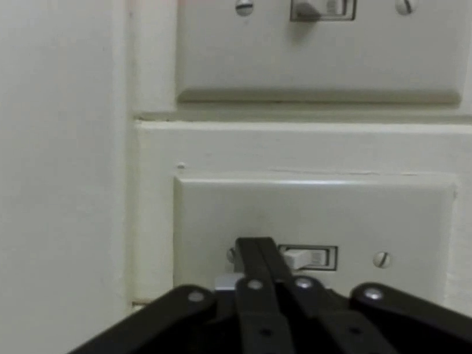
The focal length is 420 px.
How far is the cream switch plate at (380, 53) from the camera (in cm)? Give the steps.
Physical size ≈ 11.0 cm
Edge pixels: (177, 51), (468, 51)
Size in pixels = 468 − 177 = 291 px
Depth = focal length × physical size ÷ size in pixels = 420 × 11.0 ÷ 291 = 15.9 cm
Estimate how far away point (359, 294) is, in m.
0.121
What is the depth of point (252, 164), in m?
0.177
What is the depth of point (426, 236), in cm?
17.0
